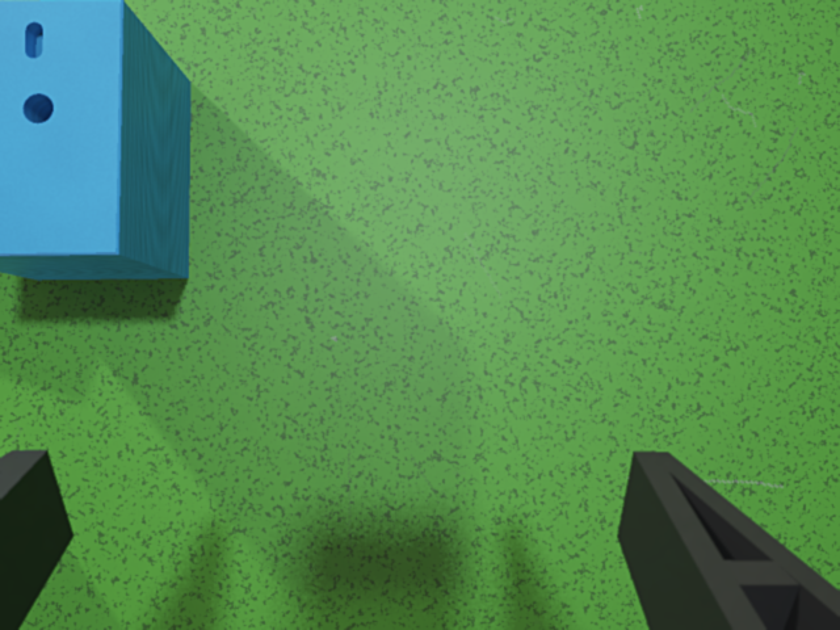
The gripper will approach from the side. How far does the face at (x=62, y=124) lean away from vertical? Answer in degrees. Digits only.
90
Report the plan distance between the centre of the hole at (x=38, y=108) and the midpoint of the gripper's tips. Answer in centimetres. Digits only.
11.8
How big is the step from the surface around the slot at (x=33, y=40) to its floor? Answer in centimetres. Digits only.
0.5
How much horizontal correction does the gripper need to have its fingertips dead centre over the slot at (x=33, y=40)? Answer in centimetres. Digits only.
13.2
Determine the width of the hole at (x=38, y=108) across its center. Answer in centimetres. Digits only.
0.8
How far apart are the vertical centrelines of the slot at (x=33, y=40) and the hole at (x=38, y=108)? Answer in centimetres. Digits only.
1.8
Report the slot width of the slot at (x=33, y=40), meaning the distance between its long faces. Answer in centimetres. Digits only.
0.5
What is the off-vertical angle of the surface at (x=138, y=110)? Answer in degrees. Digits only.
0
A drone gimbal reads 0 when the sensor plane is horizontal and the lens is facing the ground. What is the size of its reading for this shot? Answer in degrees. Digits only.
4
